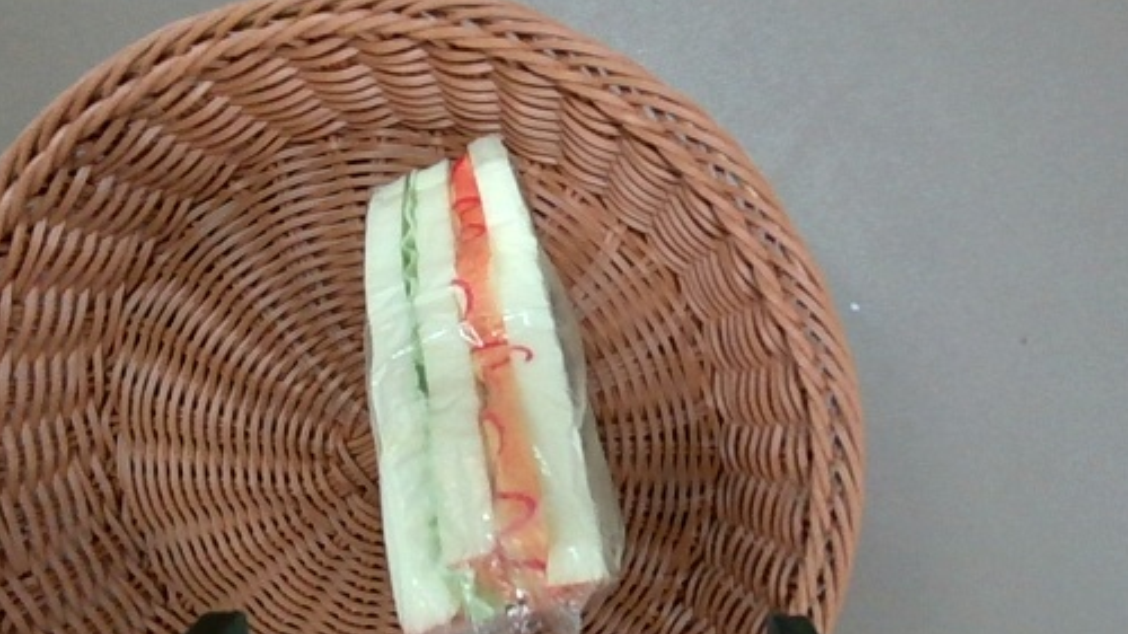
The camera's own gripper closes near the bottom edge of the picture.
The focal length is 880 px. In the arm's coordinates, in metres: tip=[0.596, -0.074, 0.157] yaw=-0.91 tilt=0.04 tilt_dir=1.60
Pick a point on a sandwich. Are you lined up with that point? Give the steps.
Sandwich: pixel (483, 416)
Where the gripper would land: (526, 571)
Offset right in the image: about -0.011 m
Offset up in the image: about 0.029 m
Image right, in the arm's axes = (cos(yaw), sin(yaw)) = (cos(-0.91), sin(-0.91)) = (0.614, -0.790)
Image up, in the arm's axes = (-sin(yaw), cos(yaw)) = (0.790, 0.614)
Move = offset right * image right + offset up * image up = -0.011 * (0.614, -0.790) + 0.029 * (0.790, 0.614) = (0.016, 0.026) m
New position = tip + move = (0.596, -0.074) + (0.016, 0.026) = (0.612, -0.048) m
Distance to move = sqrt(0.016^2 + 0.026^2) = 0.031 m
Lined up (within 0.02 m)? 0.031 >= 0.02, so no
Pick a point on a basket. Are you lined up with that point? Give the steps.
Basket: pixel (122, 359)
Where the gripper would land: (526, 571)
Offset right in the image: about -0.152 m
Offset up in the image: about 0.029 m
Image right, in the arm's axes = (cos(yaw), sin(yaw)) = (cos(-0.91), sin(-0.91)) = (0.614, -0.790)
Image up, in the arm's axes = (-sin(yaw), cos(yaw)) = (0.790, 0.614)
Move = offset right * image right + offset up * image up = -0.152 * (0.614, -0.790) + 0.029 * (0.790, 0.614) = (-0.070, 0.138) m
New position = tip + move = (0.596, -0.074) + (-0.070, 0.138) = (0.526, 0.064) m
Distance to move = sqrt((-0.070)^2 + 0.138^2) = 0.155 m
Lined up (within 0.02 m)? 0.155 >= 0.02, so no
